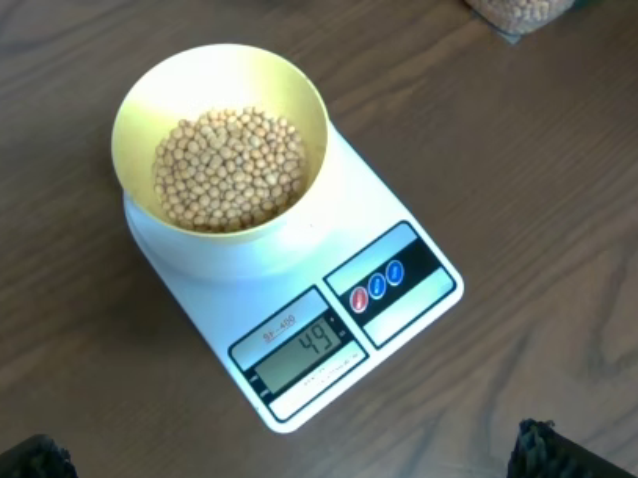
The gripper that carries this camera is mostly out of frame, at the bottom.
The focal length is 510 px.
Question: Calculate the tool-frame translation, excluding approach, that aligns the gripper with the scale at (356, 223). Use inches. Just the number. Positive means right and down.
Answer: (1.7, 1.5)

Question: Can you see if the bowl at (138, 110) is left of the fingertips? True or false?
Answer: true

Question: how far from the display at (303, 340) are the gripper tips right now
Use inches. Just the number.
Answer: 8.4

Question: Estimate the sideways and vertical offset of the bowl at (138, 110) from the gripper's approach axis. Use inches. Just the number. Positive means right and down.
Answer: (-3.4, -1.3)

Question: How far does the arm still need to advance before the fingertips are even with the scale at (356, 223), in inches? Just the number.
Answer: 9.5

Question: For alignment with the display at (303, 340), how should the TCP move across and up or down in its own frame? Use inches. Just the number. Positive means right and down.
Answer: (0.3, 3.8)

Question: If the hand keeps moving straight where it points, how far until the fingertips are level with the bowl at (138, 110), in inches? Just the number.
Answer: 9.2

